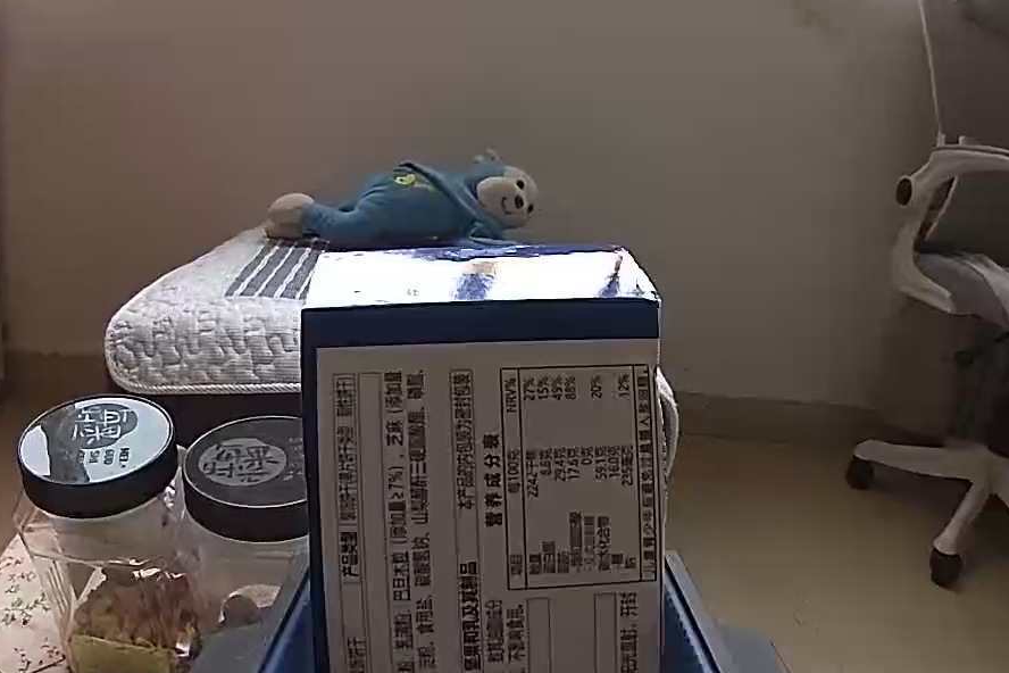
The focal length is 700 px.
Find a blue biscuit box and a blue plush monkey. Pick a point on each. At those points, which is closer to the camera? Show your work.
Blue biscuit box: pixel (480, 391), depth ≈ 10.5 cm
Blue plush monkey: pixel (403, 207), depth ≈ 89.7 cm
Comparison: 10.5 < 89.7
Closer: blue biscuit box
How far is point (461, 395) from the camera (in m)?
0.10
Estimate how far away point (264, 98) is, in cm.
108.1
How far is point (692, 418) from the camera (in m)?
1.39
